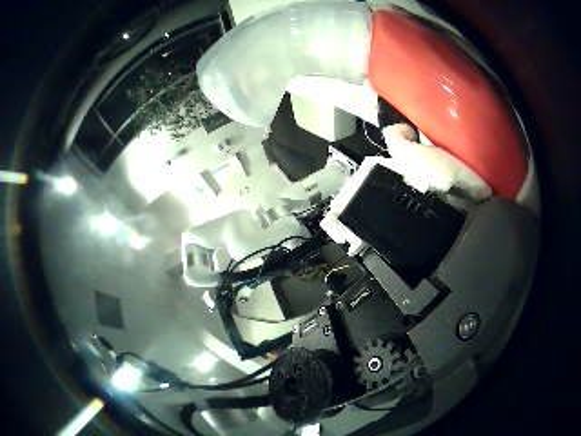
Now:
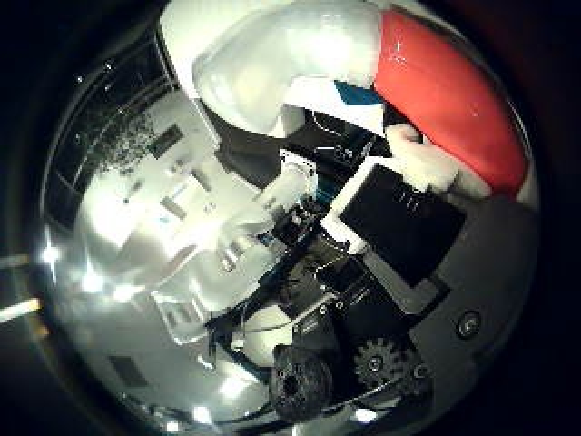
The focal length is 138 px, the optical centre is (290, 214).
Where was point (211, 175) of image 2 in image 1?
[254, 161]
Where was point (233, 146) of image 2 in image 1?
[281, 139]
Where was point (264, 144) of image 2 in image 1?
[311, 143]
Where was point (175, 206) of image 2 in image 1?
[213, 180]
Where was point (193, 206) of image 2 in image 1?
[230, 185]
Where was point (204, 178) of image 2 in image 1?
[246, 163]
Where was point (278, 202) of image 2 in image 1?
[318, 189]
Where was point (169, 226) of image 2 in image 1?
[203, 196]
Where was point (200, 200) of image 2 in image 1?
[238, 182]
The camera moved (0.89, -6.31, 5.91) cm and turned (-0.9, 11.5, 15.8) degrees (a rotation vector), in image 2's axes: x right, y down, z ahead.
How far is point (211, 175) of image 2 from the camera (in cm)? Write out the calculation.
Same point in image 1: (254, 161)
Lens distortion: too large to triangulate
Estimated depth ≈ 294.9 cm
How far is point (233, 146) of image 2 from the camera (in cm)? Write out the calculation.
Same point in image 1: (281, 139)
Lens distortion: too large to triangulate
Estimated depth ≈ 228.1 cm
